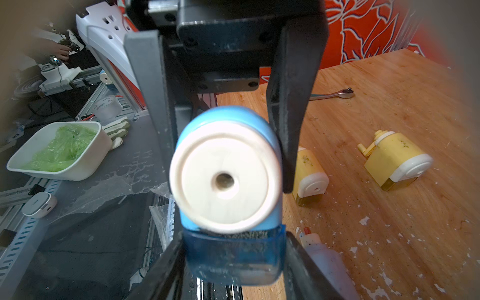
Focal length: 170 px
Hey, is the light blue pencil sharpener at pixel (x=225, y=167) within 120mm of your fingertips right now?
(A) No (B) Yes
(B)

